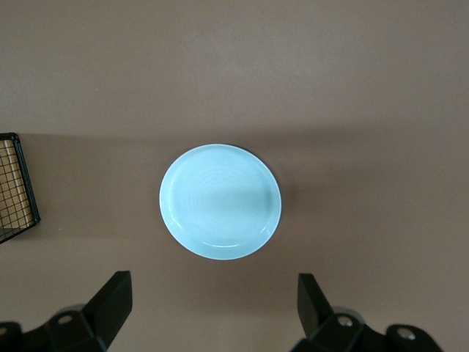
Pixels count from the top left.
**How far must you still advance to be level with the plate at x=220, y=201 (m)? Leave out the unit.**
0.268

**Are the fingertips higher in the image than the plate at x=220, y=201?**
no

